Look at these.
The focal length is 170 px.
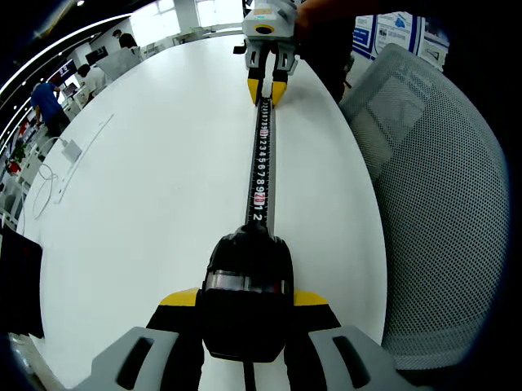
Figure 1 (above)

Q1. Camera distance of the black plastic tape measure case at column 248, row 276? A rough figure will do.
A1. About 8 cm

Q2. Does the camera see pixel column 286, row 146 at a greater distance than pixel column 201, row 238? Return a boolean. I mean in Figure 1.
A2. True

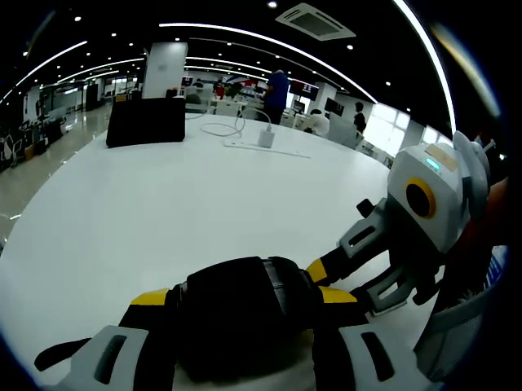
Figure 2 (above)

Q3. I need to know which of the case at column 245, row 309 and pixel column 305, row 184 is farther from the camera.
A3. Pixel column 305, row 184

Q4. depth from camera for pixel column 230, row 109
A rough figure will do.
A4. About 299 cm

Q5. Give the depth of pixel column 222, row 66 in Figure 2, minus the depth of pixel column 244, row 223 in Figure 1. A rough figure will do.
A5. 454 cm

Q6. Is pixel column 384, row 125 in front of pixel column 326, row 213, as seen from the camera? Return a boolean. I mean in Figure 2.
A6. False

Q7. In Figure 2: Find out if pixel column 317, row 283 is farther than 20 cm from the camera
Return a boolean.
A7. False

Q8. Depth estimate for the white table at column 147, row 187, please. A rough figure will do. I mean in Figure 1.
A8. About 20 cm

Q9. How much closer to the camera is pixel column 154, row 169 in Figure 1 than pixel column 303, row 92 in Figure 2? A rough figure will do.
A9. 285 cm

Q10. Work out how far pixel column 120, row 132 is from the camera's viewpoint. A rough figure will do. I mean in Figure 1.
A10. About 28 cm

